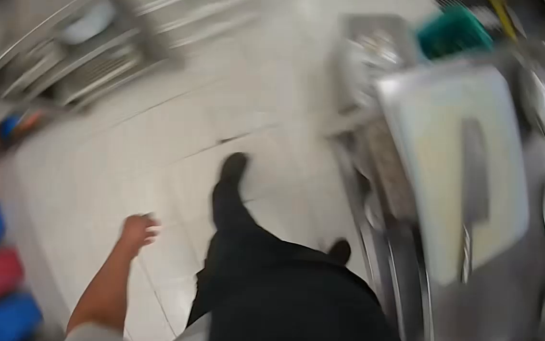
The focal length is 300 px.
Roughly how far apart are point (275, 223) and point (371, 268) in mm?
484

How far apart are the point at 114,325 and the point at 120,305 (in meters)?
0.07

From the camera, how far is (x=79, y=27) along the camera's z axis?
0.71m

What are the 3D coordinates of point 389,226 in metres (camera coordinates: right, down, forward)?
(0.374, 0.174, 0.872)

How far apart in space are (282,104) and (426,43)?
68.5 cm

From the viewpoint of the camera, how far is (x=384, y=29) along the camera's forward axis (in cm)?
99.8

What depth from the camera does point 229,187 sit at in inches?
48.77

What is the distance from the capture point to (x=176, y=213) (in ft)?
4.33

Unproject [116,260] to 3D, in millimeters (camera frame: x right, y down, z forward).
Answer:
(-294, 175, 492)

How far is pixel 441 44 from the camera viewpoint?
92.5 centimetres

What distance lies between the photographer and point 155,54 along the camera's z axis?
1098mm

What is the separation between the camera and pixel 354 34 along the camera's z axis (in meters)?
1.05

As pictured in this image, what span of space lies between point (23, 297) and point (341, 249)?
6.389 feet

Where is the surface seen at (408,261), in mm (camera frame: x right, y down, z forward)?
(436, 277, 828)

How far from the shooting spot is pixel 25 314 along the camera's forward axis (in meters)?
1.22

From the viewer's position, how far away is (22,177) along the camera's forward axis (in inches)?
48.34
